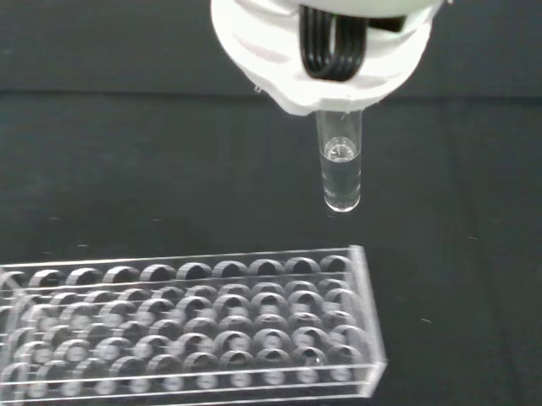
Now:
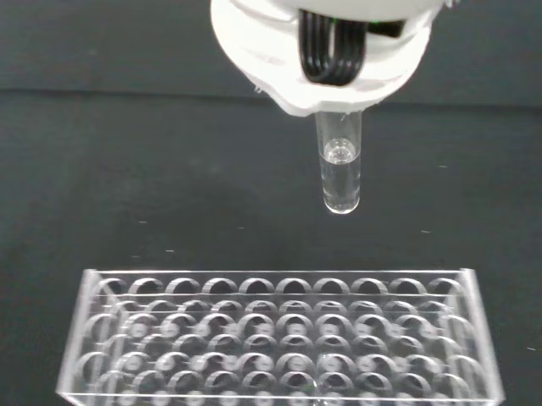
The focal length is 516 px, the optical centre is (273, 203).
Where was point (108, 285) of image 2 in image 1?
[12, 278]
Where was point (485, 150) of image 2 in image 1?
[388, 140]
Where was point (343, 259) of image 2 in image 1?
[253, 245]
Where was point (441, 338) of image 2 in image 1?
[339, 313]
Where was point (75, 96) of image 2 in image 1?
out of view
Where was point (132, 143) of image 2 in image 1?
[46, 140]
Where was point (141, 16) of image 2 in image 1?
[59, 15]
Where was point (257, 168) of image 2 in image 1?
[173, 162]
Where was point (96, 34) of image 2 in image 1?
[12, 34]
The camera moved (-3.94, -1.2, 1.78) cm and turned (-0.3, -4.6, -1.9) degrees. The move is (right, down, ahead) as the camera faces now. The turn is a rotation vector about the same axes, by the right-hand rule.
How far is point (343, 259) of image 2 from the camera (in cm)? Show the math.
Same point in image 1: (253, 245)
Lens distortion: small
Corrected for the turn = (253, 245) rotated by (0.3, 4.6, 1.9) degrees = (293, 242)
Parallax in x = 293 - 343 = -50 px
Pixels from centre = 293 - 273 = 20 px
Depth = (focal length * move right - pixels from centre * move ahead) / parallax = (516 * (-3.94) - 20 * 1.78) / (-50) = (-2033.04 - 35.6) / (-50) = -2068.64 / (-50) = 41.4 cm
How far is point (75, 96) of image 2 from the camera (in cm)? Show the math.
Same point in image 1: out of view, so can't triangulate
Depth by eye: about 53.9 cm
